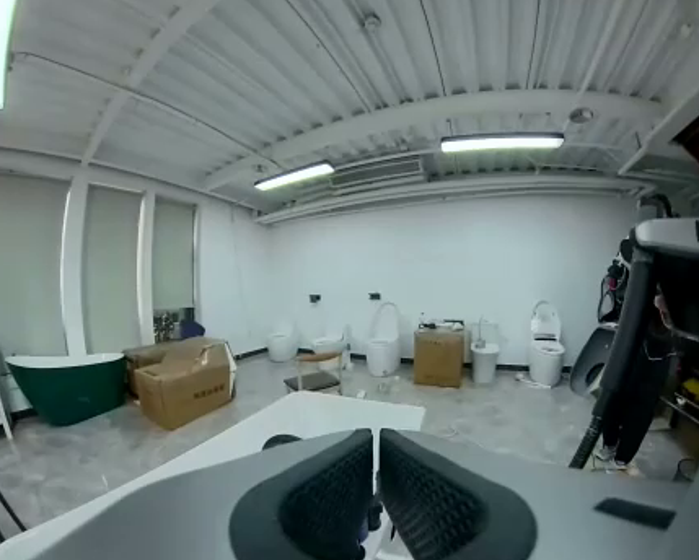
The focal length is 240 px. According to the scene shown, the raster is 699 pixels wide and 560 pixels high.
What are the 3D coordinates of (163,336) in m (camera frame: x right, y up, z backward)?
(-2.710, -0.749, -3.104)

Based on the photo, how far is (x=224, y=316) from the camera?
3912mm

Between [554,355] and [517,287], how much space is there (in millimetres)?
1092

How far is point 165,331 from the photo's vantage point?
3.138 meters

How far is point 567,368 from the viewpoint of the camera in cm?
258.4

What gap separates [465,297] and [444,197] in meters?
1.511

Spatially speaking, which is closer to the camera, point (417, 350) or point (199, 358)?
point (199, 358)

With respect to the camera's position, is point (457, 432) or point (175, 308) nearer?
point (457, 432)

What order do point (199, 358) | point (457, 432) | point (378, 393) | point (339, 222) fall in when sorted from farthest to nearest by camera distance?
point (339, 222)
point (378, 393)
point (199, 358)
point (457, 432)

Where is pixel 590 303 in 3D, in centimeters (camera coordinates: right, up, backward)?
(333.2, -24.2, -251.9)

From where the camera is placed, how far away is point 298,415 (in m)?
1.179

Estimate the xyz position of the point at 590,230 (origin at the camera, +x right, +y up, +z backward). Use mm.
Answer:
(3359, 807, -2570)

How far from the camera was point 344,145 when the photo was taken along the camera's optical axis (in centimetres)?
289.9

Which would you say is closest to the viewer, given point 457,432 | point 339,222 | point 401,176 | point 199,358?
point 457,432

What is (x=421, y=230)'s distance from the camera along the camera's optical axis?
12.051ft

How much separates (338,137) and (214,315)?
3.187m

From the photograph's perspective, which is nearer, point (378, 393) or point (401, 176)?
point (378, 393)

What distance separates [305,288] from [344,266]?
2.905 ft

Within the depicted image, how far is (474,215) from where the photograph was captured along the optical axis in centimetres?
333.2

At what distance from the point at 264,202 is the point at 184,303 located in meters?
2.247

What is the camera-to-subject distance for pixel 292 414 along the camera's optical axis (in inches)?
46.07

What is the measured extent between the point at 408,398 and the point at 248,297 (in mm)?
3303

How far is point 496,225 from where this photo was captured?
3.193 m
